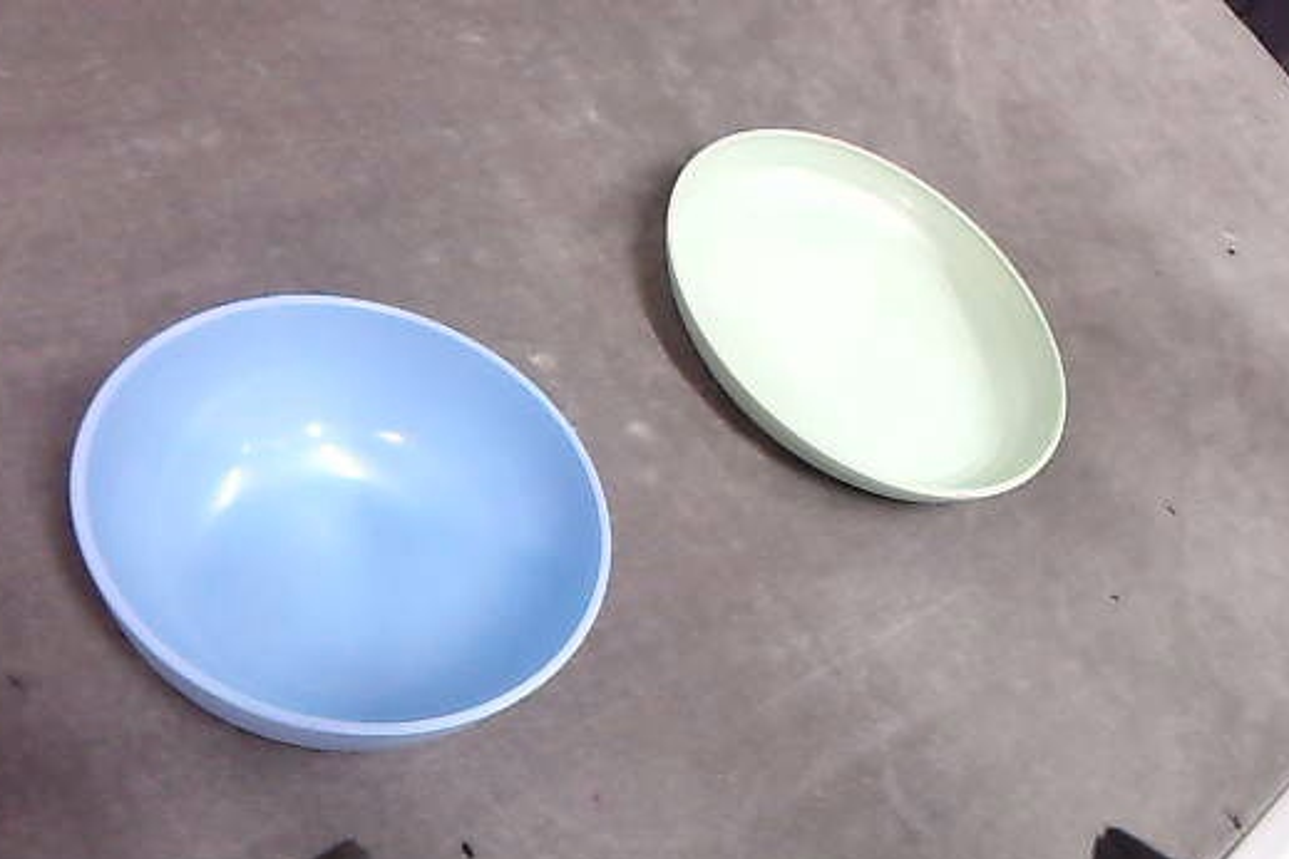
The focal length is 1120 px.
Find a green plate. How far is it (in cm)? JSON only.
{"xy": [853, 309], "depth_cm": 52.1}
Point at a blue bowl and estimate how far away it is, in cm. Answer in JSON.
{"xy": [339, 520], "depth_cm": 34.5}
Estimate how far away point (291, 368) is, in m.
0.331
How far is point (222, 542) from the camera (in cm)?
32.4
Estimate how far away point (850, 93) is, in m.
0.618
